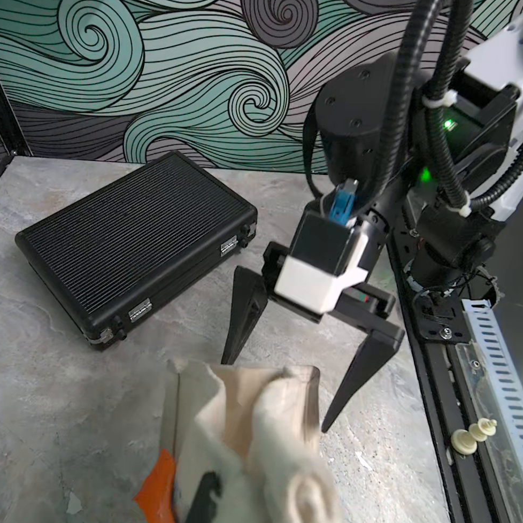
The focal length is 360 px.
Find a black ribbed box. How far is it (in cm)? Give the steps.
Pixel: (122, 249)
Edge pixels: (56, 296), (214, 177)
Span in the image = sqrt((214 - 56)**2 + (296 - 177)**2) = 198 px
Real span ~ 29.3 cm
Distance = focal length * real span / span in the image = 360 * 29.3 / 198 = 53.3 cm
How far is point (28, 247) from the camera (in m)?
0.50
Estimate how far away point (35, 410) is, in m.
0.43
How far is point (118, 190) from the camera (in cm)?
56.9
